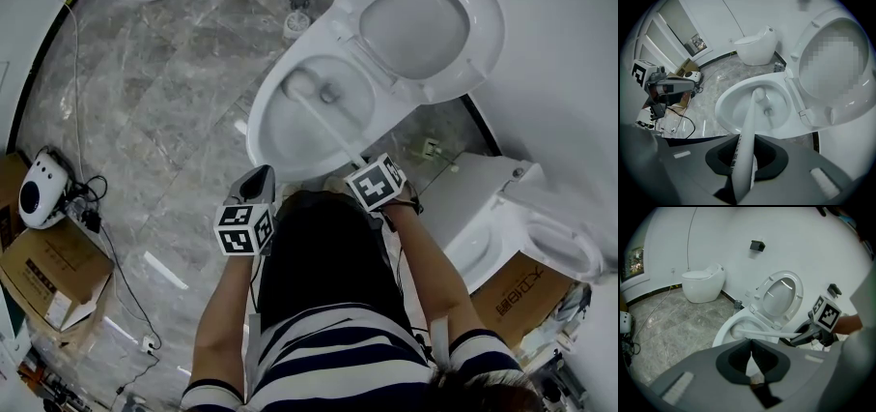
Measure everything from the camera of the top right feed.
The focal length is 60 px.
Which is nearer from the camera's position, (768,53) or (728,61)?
(768,53)

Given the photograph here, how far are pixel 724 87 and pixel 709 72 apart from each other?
0.811m

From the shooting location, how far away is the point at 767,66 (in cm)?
94.7

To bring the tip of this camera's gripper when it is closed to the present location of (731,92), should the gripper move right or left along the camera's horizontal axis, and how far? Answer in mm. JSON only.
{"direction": "left", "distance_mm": 90}

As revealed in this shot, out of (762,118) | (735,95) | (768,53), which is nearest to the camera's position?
(735,95)

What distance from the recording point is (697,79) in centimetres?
102.0

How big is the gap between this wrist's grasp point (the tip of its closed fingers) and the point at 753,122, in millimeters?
26

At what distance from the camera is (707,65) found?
1.476 m

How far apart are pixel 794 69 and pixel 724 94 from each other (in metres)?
0.413

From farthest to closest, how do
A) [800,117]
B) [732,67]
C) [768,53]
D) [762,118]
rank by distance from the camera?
[732,67] → [768,53] → [762,118] → [800,117]

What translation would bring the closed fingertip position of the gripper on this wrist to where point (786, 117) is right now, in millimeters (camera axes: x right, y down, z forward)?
(194, 13, 152)

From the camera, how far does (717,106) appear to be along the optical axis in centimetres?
33.7

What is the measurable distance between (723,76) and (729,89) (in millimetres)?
890

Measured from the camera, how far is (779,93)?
378mm

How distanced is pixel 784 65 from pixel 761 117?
1.025m

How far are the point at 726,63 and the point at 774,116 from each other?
147.1cm

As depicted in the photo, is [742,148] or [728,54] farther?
[728,54]

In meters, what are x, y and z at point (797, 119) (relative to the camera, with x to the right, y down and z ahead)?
(0.232, 0.070, 0.232)

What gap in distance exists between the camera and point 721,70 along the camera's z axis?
1.163 metres

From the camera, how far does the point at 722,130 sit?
680 mm

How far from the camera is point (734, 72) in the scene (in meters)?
1.035

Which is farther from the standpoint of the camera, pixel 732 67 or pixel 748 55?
pixel 732 67

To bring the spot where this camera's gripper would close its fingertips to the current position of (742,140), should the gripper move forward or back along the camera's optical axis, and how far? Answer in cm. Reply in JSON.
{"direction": "back", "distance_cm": 2.4}

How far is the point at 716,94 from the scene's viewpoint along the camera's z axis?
919 millimetres

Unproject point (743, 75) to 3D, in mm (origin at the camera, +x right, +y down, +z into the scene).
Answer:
(-67, -487, 962)

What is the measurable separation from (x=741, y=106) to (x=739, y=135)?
0.372 m

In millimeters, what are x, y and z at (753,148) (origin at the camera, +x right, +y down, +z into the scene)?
(7, 63, 76)
